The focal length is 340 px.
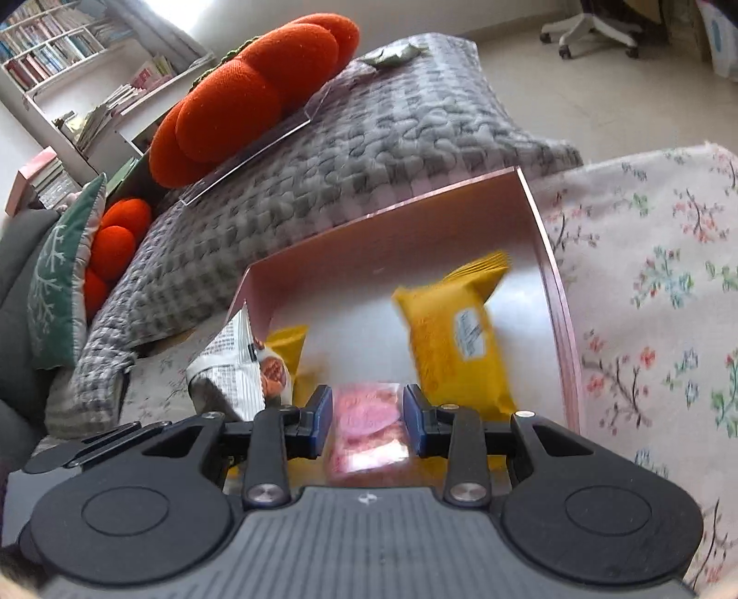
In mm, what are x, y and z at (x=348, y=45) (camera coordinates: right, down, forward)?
(-24, -376, 372)

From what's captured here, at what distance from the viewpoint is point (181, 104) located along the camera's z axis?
35.6 centimetres

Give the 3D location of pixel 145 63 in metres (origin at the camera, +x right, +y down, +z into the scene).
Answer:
(-1.320, -1.498, 1.306)

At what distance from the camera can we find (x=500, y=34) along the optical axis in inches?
55.24

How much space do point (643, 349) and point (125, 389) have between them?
0.567m

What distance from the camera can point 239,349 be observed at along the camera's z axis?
0.544ft

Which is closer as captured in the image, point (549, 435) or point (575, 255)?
point (549, 435)

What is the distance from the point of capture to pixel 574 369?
118 mm

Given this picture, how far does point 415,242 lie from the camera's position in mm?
259

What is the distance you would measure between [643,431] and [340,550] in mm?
162

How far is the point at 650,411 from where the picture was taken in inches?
4.85

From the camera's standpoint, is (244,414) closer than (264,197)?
Yes

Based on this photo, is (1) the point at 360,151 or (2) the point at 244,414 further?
(1) the point at 360,151

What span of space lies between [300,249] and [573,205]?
0.224m

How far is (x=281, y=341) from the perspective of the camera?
0.823ft

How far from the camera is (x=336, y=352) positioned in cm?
25.4

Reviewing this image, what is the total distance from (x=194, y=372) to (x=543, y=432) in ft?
0.502
